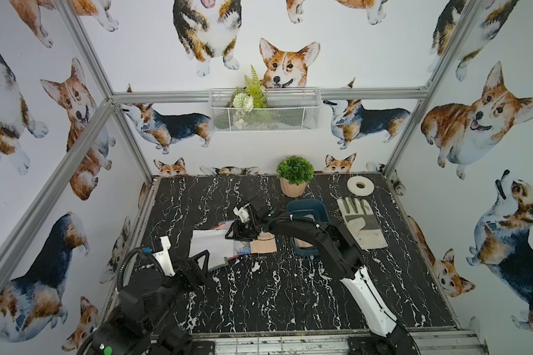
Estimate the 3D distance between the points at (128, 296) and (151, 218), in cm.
70.8
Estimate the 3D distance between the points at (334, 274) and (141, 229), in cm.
82.6
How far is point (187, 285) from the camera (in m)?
0.558
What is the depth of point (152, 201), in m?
1.157
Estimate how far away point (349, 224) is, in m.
1.043
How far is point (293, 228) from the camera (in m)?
0.702
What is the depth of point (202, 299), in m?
0.865
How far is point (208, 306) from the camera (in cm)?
84.7
